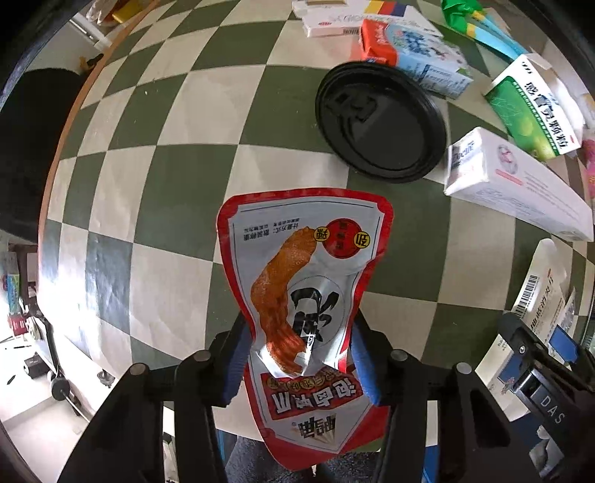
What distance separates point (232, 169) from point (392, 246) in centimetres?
11.8

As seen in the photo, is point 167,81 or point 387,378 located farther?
point 167,81

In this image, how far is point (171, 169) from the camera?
5.70 inches

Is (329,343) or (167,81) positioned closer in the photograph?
(329,343)

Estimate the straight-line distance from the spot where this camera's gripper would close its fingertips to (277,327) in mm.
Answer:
26

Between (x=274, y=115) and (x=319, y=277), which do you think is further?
(x=274, y=115)

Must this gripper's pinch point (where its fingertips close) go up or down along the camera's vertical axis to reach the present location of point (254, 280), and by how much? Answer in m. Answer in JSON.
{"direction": "up", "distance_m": 0.024}

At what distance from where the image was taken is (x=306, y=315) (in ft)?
0.347

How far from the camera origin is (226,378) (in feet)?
0.231

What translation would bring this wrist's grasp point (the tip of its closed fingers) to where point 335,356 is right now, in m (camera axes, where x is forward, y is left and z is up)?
(-0.020, -0.020, -0.020)

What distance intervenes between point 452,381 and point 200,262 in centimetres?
15.7

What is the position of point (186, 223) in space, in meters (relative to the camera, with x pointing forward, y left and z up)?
(0.145, 0.078, 0.022)

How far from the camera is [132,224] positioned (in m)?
0.147

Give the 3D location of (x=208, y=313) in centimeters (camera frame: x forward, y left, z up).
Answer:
(14.4, 6.1, -4.1)

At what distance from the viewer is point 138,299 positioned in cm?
14.7

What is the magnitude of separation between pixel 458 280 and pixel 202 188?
193 millimetres

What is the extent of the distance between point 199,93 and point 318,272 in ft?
0.574

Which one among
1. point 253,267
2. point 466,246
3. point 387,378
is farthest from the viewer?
point 466,246

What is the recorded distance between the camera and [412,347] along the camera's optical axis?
133mm

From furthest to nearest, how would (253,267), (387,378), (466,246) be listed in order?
(466,246) → (253,267) → (387,378)

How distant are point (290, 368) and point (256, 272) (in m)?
0.059

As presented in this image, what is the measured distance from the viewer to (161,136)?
0.477 ft

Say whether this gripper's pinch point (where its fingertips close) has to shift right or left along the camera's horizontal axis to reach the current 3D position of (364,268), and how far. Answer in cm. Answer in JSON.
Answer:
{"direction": "right", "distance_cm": 3.1}

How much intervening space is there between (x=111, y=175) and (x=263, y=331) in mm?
196

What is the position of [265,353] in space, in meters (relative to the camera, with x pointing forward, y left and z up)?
(0.111, 0.017, -0.052)

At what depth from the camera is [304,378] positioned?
0.117 m

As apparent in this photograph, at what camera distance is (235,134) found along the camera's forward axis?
14.2 cm
